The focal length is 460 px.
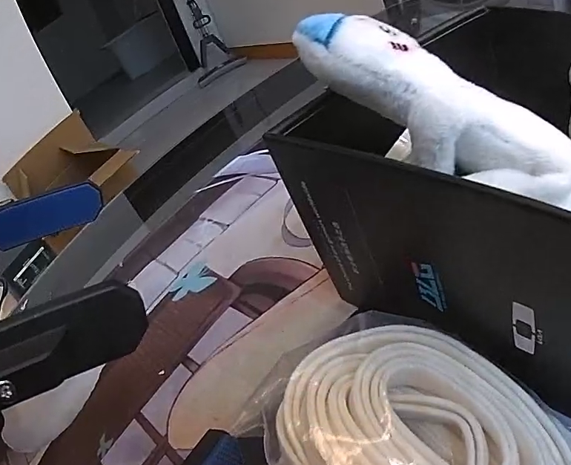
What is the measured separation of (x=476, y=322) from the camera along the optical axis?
0.108 meters

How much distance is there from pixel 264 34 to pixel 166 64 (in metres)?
1.060

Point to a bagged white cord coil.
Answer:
(434, 452)

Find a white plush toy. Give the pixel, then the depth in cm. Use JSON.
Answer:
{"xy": [449, 125], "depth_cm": 9.5}

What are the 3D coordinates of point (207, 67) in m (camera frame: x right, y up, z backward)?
(-0.452, 0.859, -2.268)

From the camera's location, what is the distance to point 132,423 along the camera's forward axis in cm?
17.4

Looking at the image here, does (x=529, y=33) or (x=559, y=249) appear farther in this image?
(x=529, y=33)

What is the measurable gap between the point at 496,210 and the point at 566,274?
0.059 feet

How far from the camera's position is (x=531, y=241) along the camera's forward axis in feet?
0.245

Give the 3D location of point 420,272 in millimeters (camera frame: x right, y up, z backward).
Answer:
(35, -10, -114)

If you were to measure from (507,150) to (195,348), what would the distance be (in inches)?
5.81

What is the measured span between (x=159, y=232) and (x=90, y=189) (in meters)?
0.089

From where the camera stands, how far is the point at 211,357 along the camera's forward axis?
0.181 meters

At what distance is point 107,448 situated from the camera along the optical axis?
17.0 centimetres

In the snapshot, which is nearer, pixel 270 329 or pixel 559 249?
pixel 559 249

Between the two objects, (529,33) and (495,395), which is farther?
(529,33)

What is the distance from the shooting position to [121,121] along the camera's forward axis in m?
2.186

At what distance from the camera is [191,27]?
7.078ft

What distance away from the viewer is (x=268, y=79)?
0.435 meters
